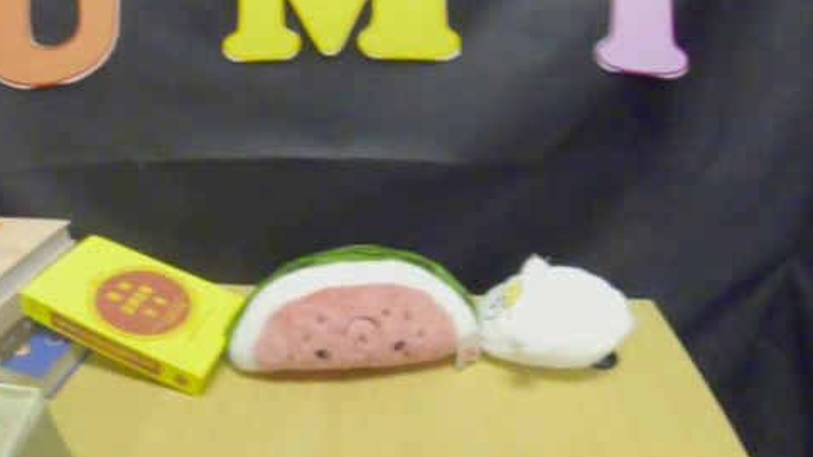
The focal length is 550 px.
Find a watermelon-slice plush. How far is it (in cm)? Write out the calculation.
Location: (361, 306)
Endpoints: (241, 315), (471, 300)
Span in the image = sqrt((471 - 241)**2 + (315 - 300)**2) = 230 px
Actual span ~ 27.0 cm
Depth = focal length * actual span / span in the image = 550 * 27.0 / 230 = 64.6 cm
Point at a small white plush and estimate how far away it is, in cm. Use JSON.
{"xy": [555, 319], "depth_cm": 59.7}
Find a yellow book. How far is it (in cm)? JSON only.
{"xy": [113, 297], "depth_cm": 63.8}
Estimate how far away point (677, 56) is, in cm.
66.9
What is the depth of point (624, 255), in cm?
84.0
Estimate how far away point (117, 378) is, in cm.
64.9
